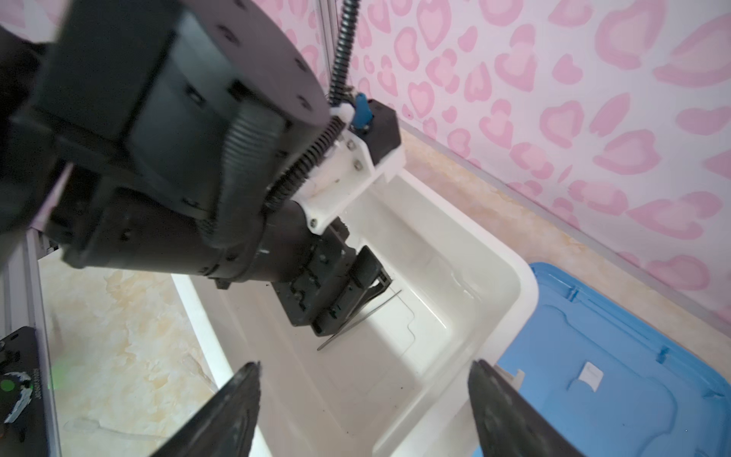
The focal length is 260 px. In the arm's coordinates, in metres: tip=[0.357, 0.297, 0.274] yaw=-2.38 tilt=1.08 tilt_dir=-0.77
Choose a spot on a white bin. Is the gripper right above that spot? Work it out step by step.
White bin: pixel (371, 395)
Where the gripper would land: (375, 405)
Gap right in the image ≈ -0.004 m
Gap up in the image ≈ 0.009 m
Image right, in the arm's axes = (cos(yaw), sin(yaw)) = (cos(-2.38), sin(-2.38)) = (-0.724, -0.690)
Image up, in the arm's axes = (-sin(yaw), cos(yaw)) = (0.690, -0.724)
Move = gap right * image right + gap up * image up = -0.004 * (-0.724, -0.690) + 0.009 * (0.690, -0.724) = (0.009, -0.004) m
Target = tip + move = (0.357, 0.297) + (0.009, -0.004) = (0.366, 0.293) m
Length of the move = sqrt(0.009^2 + (-0.004)^2) = 0.010 m
Lined up (within 0.02 m)? 0.010 < 0.02, so yes
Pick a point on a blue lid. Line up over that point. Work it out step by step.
Blue lid: pixel (658, 406)
Where the gripper would land: (375, 405)
Gap right in the image ≈ 0.323 m
Gap up in the image ≈ -0.006 m
Image right, in the arm's axes = (cos(yaw), sin(yaw)) = (cos(-2.38), sin(-2.38)) = (-0.724, -0.690)
Image up, in the arm's axes = (-sin(yaw), cos(yaw)) = (0.690, -0.724)
Move = gap right * image right + gap up * image up = 0.323 * (-0.724, -0.690) + (-0.006) * (0.690, -0.724) = (-0.238, -0.219) m
Target = tip + move = (0.357, 0.297) + (-0.238, -0.219) = (0.119, 0.078) m
Length of the move = sqrt((-0.238)^2 + (-0.219)^2) = 0.323 m
Lined up before the move (within 0.02 m)? 0.323 >= 0.02, so no
